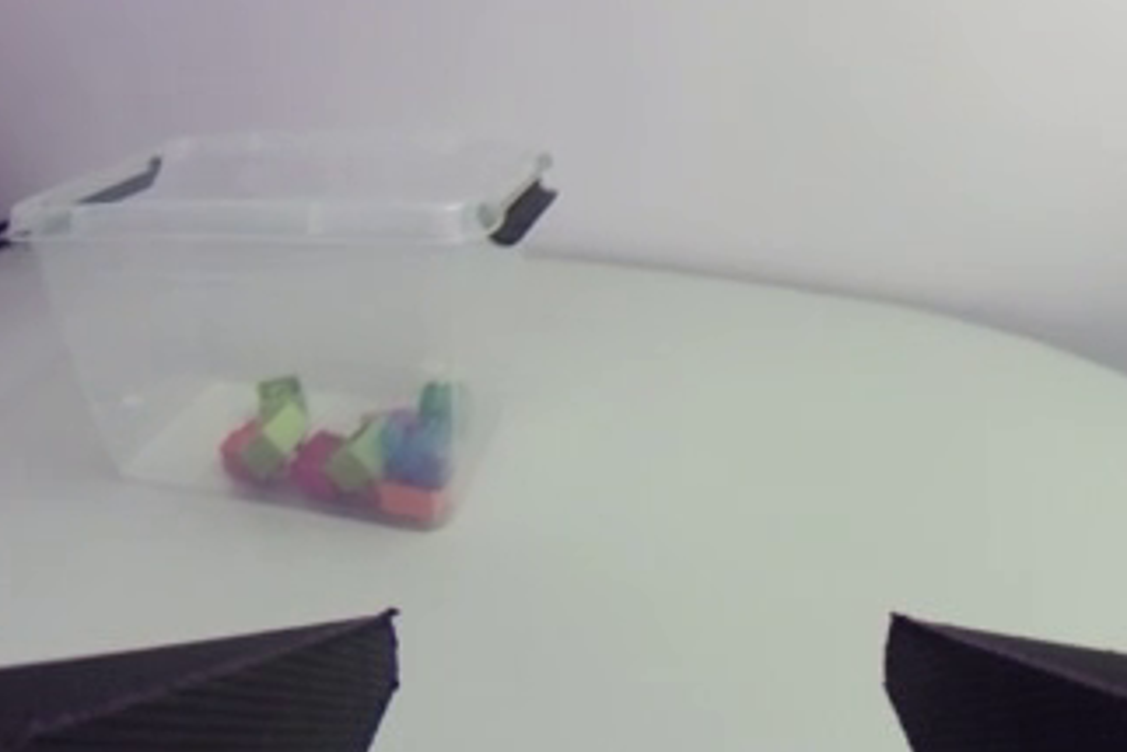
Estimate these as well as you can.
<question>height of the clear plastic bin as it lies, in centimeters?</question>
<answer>18.1 cm.</answer>
